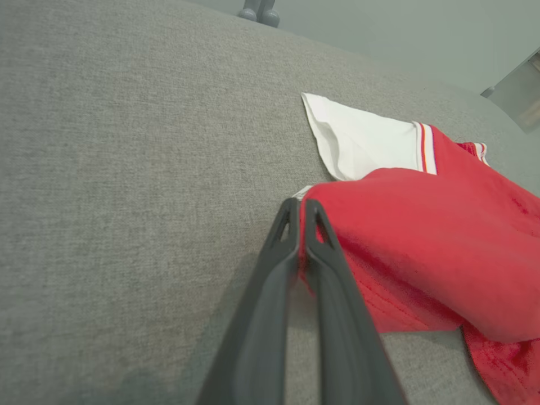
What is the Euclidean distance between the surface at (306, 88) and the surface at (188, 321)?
0.192m
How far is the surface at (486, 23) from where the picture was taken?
0.684m
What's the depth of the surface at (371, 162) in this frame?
0.192m
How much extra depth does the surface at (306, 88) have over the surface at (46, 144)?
0.101m
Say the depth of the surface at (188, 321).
0.112m
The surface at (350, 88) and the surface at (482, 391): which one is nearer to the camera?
the surface at (482, 391)
